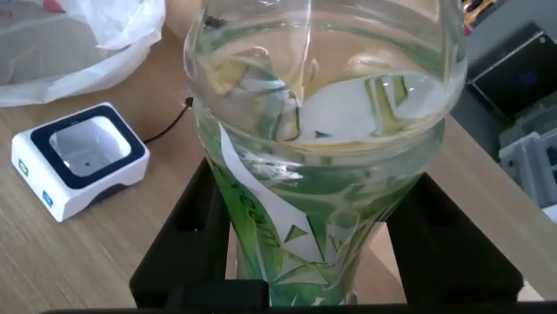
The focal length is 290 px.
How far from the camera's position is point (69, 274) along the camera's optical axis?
0.314 metres

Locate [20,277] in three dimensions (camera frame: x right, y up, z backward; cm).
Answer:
(-26.1, -12.2, -29.2)

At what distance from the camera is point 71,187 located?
1.012 ft

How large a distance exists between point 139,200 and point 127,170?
58 mm

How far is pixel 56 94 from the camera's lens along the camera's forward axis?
36.2 cm

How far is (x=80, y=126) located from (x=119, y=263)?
167 millimetres

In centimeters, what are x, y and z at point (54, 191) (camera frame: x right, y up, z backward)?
(-23.8, -3.7, -30.7)

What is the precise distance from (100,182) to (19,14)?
33.3cm

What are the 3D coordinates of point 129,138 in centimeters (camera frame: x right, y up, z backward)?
(-18.6, 2.3, -36.2)

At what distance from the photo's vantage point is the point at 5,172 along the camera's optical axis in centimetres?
33.0

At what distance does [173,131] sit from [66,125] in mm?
163

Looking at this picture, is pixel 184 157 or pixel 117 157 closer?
pixel 117 157

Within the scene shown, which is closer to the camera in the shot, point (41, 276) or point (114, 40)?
point (41, 276)

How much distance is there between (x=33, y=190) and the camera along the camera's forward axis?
0.334 metres

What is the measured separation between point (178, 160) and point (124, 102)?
0.128 meters

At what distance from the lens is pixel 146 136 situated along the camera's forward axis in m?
0.448

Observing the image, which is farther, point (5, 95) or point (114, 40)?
point (114, 40)

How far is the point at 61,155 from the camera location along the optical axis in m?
0.314

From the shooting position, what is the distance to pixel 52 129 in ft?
1.056

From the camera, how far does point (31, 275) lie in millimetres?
297

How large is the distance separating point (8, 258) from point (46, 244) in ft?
0.103
